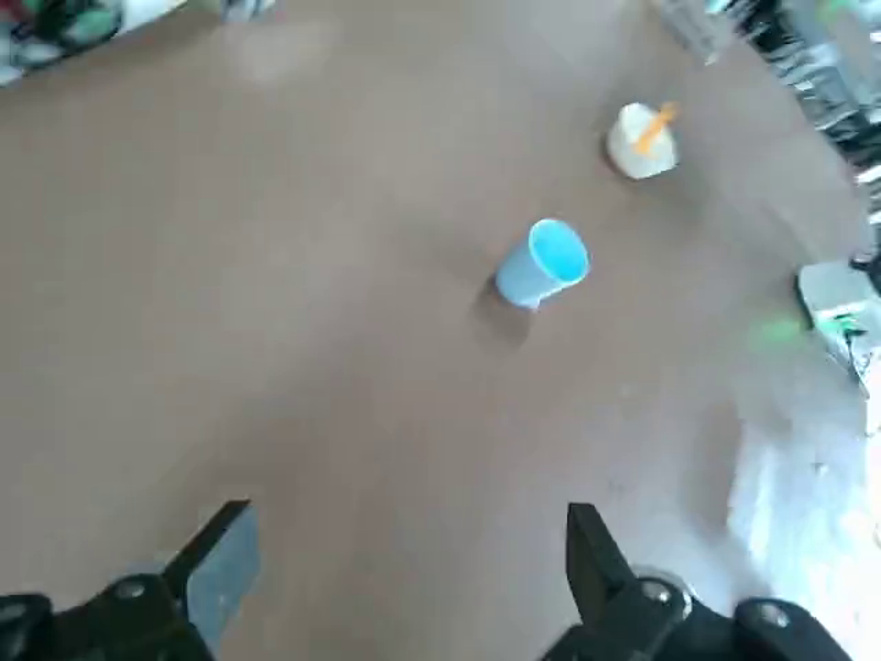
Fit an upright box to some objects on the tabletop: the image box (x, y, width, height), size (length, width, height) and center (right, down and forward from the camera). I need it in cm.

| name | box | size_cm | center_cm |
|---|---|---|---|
| blue plastic cup | [496, 219, 95, 91] | [7.8, 7.5, 8.6] | [10.5, -7.0, 60.2] |

